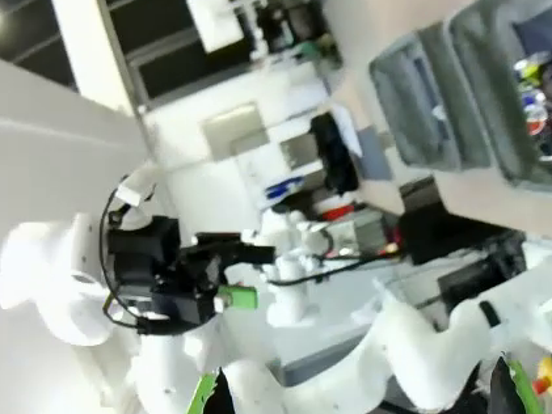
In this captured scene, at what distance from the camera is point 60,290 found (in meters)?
0.525

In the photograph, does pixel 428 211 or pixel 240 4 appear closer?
pixel 428 211

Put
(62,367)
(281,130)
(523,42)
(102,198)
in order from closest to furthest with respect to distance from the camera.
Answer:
(523,42), (62,367), (102,198), (281,130)

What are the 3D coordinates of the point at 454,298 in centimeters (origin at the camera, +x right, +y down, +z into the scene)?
(112.1, 56.5, 284.7)

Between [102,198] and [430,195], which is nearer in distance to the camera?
[430,195]

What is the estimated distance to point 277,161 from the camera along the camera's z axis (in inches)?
249.93

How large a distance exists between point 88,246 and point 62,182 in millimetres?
3105

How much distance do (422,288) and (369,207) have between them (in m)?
1.057

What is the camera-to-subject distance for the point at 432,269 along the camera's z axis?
123.18 inches

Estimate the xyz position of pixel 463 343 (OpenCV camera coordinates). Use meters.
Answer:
(0.330, 0.239, 0.780)

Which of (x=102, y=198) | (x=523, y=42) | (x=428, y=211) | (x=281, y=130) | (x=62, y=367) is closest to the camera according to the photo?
(x=523, y=42)

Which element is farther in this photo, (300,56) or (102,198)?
(300,56)

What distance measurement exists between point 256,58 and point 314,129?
3346mm

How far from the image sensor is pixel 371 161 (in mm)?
2077

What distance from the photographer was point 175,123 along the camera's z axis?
20.420ft

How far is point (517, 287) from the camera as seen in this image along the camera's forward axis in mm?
823

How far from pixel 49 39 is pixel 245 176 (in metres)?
3.245

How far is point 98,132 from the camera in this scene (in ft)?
14.607

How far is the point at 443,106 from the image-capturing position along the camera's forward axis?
0.612m

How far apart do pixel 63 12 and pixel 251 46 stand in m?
2.562

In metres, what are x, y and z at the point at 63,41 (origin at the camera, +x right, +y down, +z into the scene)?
(-2.769, -2.181, 5.594)

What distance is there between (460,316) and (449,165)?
28.9 centimetres

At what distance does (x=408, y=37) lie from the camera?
2.163 ft
